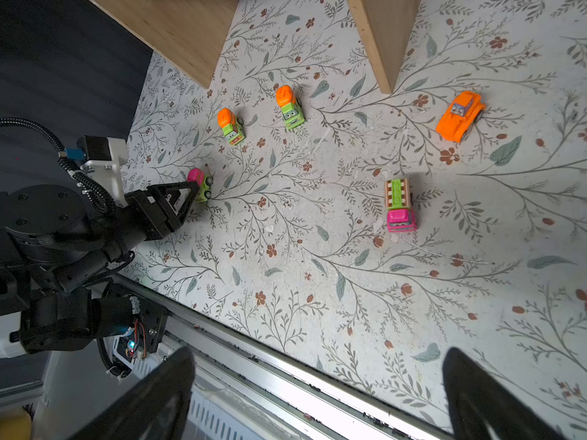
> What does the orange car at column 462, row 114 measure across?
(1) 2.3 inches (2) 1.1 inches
2
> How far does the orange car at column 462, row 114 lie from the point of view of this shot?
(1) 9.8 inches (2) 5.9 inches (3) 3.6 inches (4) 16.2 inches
1
